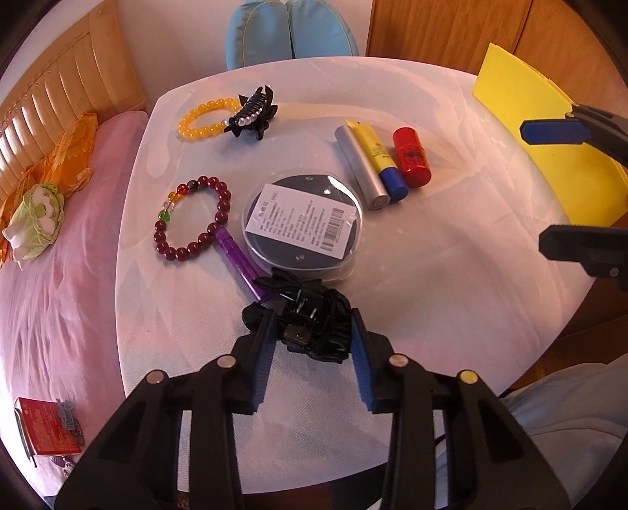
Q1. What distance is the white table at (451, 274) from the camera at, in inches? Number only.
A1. 5.9

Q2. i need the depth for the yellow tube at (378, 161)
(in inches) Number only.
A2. 6.8

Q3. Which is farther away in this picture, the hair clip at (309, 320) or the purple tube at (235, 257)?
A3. purple tube

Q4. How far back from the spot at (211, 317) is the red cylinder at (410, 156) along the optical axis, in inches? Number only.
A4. 1.1

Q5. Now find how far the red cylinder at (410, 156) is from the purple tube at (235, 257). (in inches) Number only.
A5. 5.9

